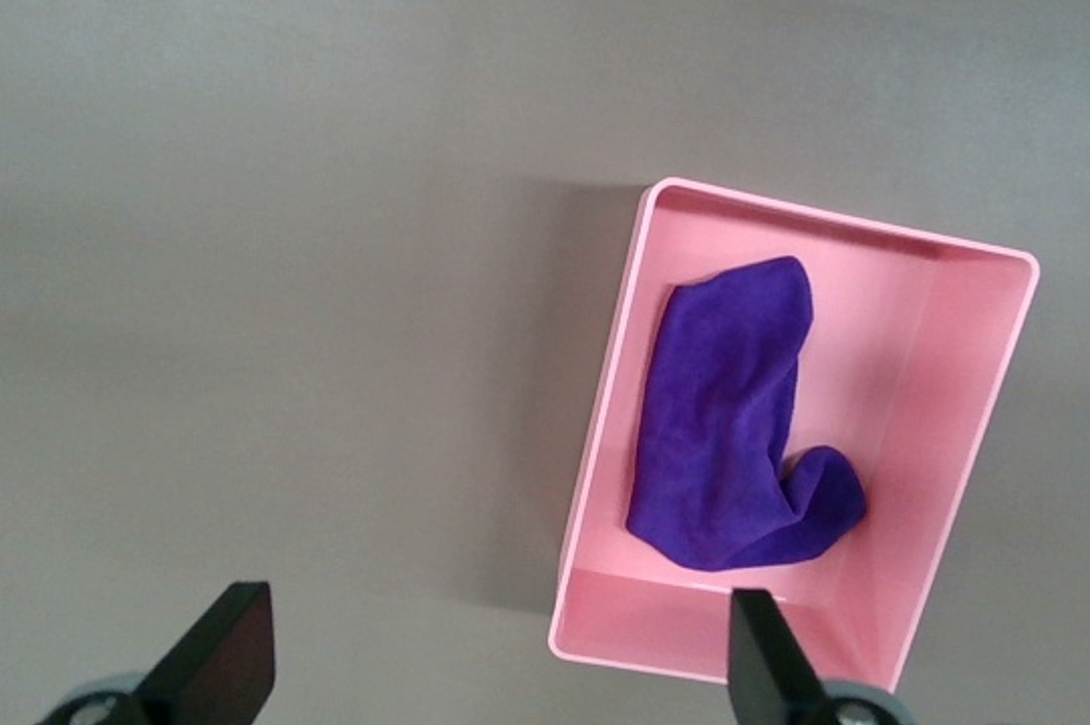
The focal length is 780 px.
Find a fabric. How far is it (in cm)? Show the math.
Location: (714, 508)
Opposite edges: (687, 287), (759, 564)
Size in the image = sqrt((759 - 687)^2 + (564 - 287)^2) = 286 px
True size: about 22.1 cm
Distance = focal length * true size / size in the image = 780 * 22.1 / 286 = 60.3 cm
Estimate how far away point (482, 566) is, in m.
0.612
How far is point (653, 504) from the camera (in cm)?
58.3
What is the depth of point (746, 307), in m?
0.557
